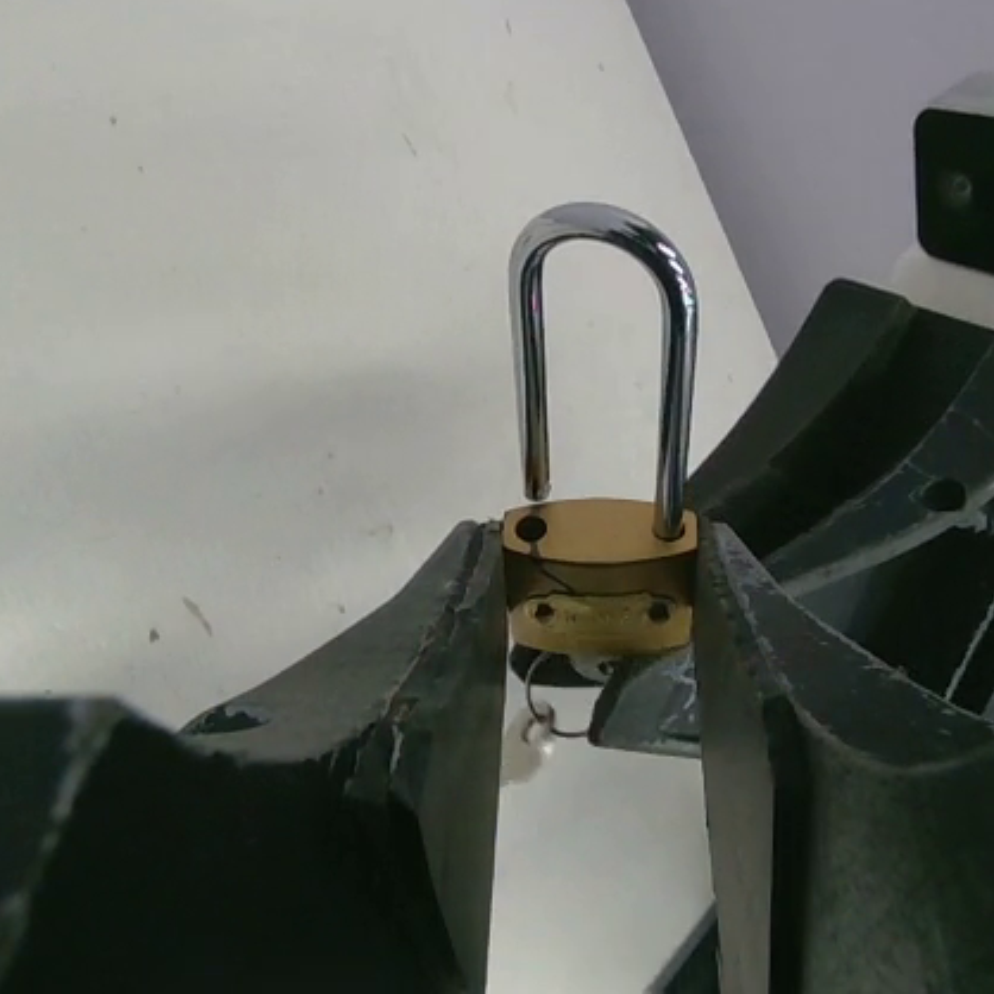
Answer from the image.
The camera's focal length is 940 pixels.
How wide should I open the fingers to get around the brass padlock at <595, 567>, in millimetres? Just about 24 mm.
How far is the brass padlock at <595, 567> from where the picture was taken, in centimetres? Depth: 13.5 cm.
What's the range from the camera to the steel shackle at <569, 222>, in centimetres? 11.5 cm or so.
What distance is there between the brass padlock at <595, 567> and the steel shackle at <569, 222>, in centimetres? About 5.0 cm.
